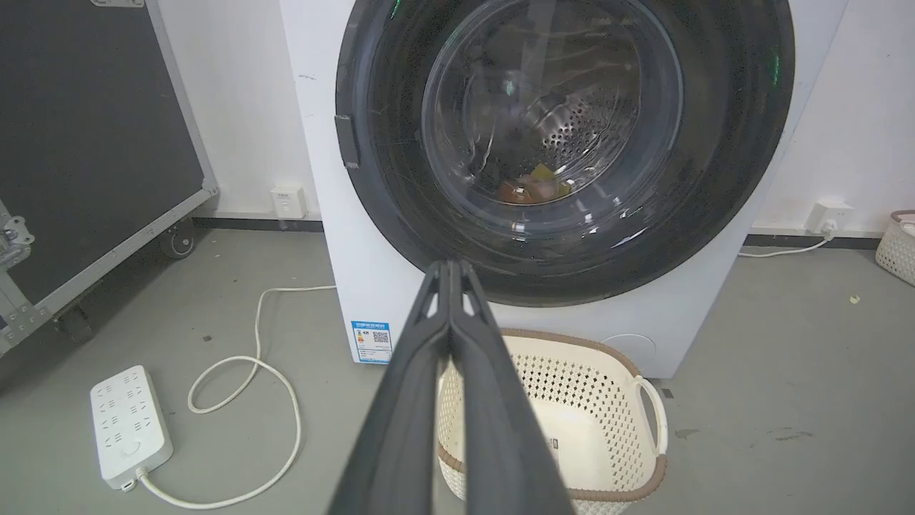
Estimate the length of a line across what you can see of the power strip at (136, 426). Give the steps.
Actual size ≈ 11.1 cm
Edges: (96, 439), (163, 418)
Size in pixels = √((163 - 96)² + (439 - 418)²) = 70 px
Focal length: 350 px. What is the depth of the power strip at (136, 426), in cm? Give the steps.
Distance from the camera = focal length · actual size / size in pixels = 350 · 11.1 / 70 = 55.5 cm
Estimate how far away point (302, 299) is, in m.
0.902
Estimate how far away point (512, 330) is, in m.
0.597
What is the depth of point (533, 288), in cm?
50.7
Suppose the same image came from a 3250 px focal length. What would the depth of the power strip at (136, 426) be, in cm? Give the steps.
Distance from the camera = focal length · actual size / size in pixels = 3250 · 11.1 / 70 = 515.4 cm
